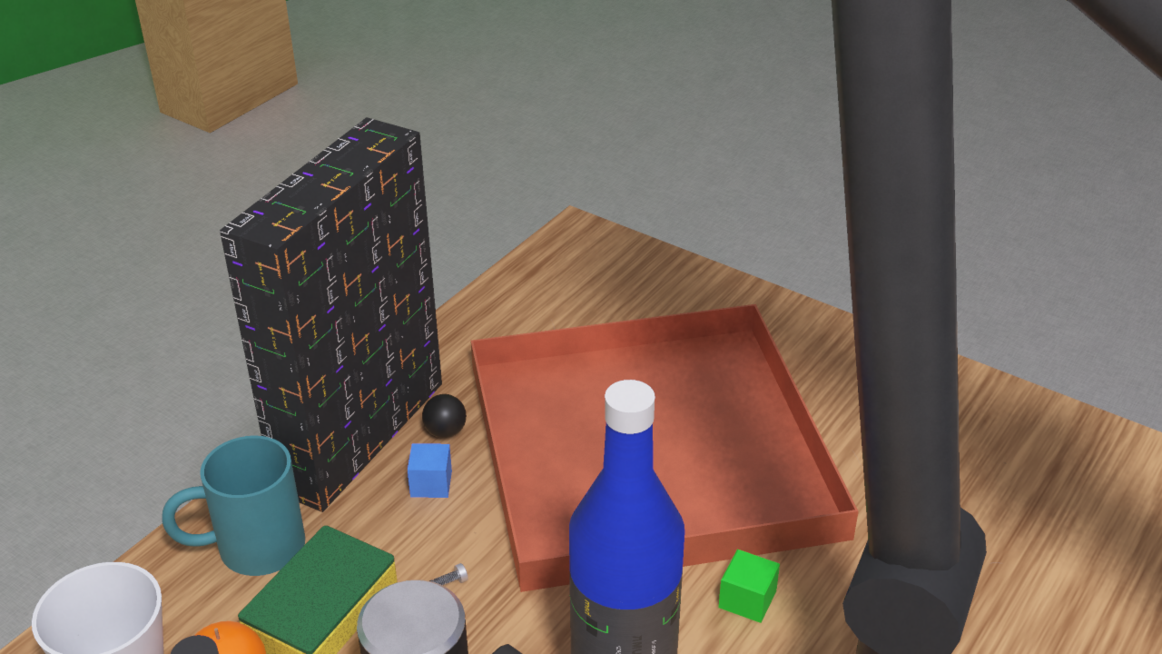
Operator: If I drew a straight line from the block at pixel (429, 470) to the bolt at pixel (453, 576), how long would it be?
Robot: The direct distance between the block at pixel (429, 470) and the bolt at pixel (453, 576) works out to 10.3 cm.
Operator: In terms of depth, which comes first from the camera: the bottle at pixel (626, 541) or the bolt at pixel (453, 576)?
Robot: When the bottle at pixel (626, 541) and the bolt at pixel (453, 576) are compared by distance to the camera, the closer is the bottle.
Operator: Please tell me the depth of pixel (813, 544) as seen from the camera.
Robot: In camera coordinates, pixel (813, 544) has a depth of 113.0 cm.
Operator: Farther one, the block at pixel (429, 470) or pixel (446, 314)?
Robot: Seen from the camera, of the block at pixel (429, 470) and pixel (446, 314) the further one is pixel (446, 314).
Operator: depth from camera for the ball at pixel (444, 416)
Robot: The ball at pixel (444, 416) sits 121.1 cm from the camera.
Operator: Depth reading at pixel (693, 568)?
Robot: The camera is separated from pixel (693, 568) by 111.4 cm.
Operator: How far would I have to move to get from the ball at pixel (444, 416) to the bottle at pixel (626, 541) in a straight line?
Robot: The 3D distance between the ball at pixel (444, 416) and the bottle at pixel (626, 541) comes to 38.5 cm.
